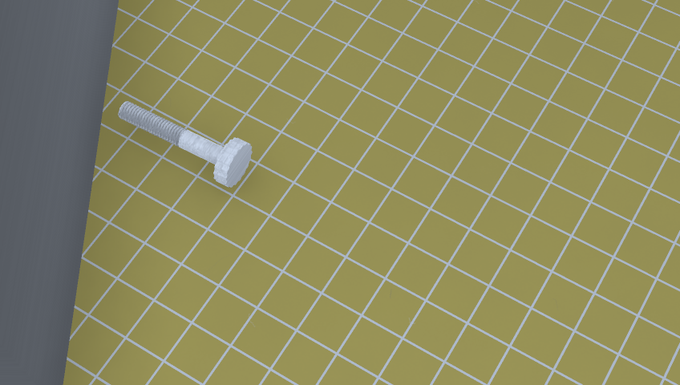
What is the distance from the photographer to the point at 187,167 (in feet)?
1.343

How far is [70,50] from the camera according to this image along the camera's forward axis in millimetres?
377

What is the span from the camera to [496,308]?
37.7cm

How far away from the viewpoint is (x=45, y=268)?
345 millimetres

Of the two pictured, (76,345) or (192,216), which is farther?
(192,216)

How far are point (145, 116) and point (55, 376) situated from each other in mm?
110

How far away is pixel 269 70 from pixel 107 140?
7.4 cm

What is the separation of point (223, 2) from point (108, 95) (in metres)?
0.068

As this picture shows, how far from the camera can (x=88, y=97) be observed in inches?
15.82

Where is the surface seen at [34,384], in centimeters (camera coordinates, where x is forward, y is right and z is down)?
(33.5, -10.1, 6.4)

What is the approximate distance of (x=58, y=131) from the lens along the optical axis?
36.2cm

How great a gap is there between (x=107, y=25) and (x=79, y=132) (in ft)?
0.216

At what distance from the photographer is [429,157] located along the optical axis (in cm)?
40.9

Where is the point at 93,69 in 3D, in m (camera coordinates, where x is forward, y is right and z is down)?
(0.409, -0.100, -0.050)

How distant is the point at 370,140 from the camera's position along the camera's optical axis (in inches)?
16.30

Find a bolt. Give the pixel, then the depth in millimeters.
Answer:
(204,148), 398 millimeters

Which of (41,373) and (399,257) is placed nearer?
(41,373)

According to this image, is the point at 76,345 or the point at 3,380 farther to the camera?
the point at 76,345
